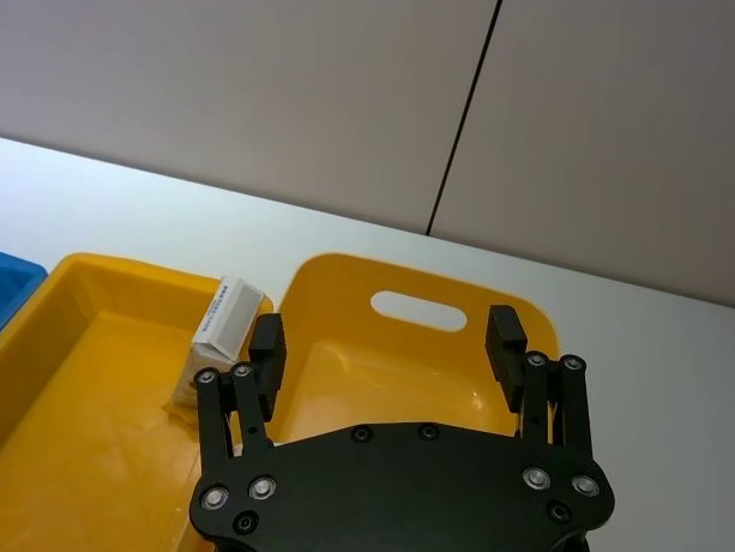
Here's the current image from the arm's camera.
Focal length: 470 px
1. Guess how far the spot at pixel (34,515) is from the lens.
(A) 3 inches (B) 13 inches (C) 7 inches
(B)
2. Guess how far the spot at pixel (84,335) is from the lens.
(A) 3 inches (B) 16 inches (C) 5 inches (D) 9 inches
(B)
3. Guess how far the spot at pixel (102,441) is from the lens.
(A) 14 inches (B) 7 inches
(A)
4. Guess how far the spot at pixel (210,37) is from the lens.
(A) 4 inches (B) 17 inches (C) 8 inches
(B)
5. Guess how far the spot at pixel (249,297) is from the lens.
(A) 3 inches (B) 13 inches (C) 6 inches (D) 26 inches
(B)
